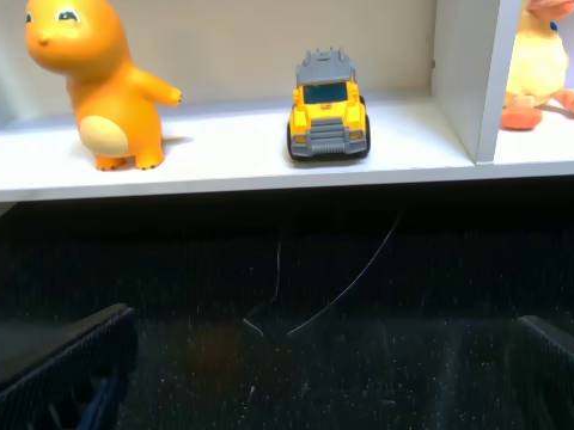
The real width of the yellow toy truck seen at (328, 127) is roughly 0.052 m.
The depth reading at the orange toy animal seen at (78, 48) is 0.265 m.
